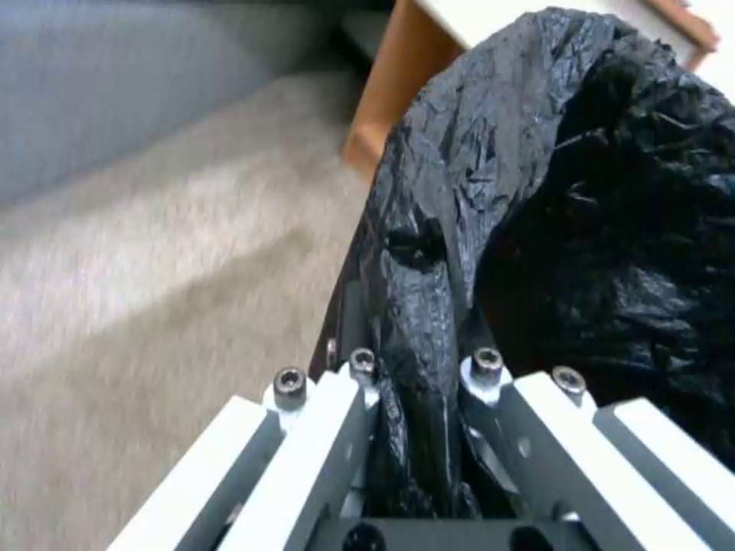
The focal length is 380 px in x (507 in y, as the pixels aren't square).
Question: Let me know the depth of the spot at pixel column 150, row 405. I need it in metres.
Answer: 0.39 metres

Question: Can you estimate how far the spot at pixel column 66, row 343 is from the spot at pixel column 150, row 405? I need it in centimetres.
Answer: 10 centimetres

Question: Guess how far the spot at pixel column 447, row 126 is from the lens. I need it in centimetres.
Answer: 13 centimetres

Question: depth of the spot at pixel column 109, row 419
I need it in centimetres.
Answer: 36 centimetres

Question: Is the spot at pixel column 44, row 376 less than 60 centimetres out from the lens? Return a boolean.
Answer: True

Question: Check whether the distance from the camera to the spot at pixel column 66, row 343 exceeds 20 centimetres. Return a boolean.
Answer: True

